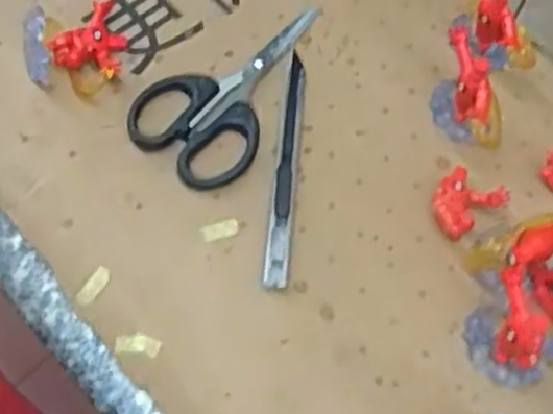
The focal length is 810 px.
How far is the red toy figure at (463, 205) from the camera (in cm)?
38.6
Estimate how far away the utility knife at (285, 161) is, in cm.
39.5
